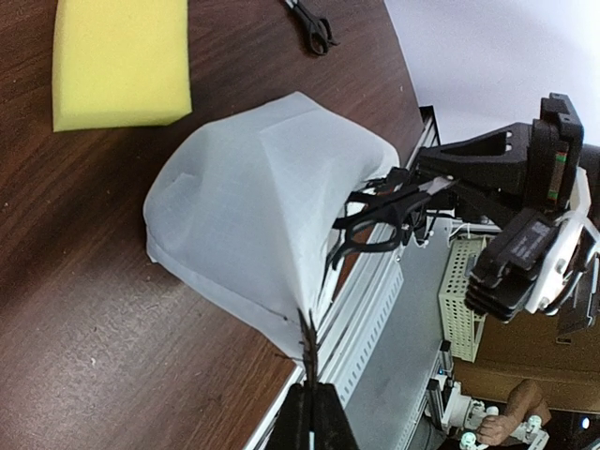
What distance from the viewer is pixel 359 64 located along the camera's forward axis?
352 millimetres

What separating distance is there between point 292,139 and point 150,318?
12.9cm

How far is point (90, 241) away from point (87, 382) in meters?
0.078

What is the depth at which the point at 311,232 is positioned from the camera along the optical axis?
116 mm

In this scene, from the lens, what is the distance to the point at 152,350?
0.544ft

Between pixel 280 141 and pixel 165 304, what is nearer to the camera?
pixel 280 141

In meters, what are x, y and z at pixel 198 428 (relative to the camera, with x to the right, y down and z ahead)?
(-0.080, 0.141, 0.189)

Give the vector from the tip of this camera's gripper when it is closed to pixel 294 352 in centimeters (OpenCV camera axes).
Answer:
(-0.6, -1.1, 1.5)

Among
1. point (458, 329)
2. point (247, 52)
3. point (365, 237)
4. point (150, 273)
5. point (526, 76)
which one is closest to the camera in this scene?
point (150, 273)

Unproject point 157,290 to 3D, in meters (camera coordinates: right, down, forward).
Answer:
(-0.089, 0.033, 0.170)

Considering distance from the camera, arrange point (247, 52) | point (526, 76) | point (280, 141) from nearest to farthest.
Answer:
1. point (280, 141)
2. point (247, 52)
3. point (526, 76)

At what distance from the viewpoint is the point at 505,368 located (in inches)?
83.90

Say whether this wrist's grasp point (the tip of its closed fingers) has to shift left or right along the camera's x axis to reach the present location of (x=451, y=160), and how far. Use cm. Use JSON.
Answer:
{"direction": "right", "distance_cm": 8.9}

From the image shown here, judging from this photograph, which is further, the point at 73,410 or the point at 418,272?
the point at 418,272

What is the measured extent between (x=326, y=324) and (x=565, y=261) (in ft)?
0.801

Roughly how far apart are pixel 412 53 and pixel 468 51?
0.107 meters

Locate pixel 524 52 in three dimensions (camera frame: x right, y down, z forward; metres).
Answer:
(0.383, -0.323, 0.406)

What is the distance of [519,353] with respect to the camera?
2152 mm

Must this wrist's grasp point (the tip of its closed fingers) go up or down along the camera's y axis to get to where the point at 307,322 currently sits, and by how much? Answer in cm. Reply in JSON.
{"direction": "up", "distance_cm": 2.4}

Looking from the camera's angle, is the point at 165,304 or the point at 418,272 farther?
the point at 418,272

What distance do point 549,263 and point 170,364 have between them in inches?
8.22

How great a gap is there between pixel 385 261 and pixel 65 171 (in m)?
0.379

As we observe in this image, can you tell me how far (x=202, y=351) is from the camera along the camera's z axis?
196 millimetres

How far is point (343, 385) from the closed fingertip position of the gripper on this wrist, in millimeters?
283

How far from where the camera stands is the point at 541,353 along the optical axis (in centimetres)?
203.9

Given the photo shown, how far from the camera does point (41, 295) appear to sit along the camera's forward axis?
0.378 feet

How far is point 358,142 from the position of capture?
0.164 metres
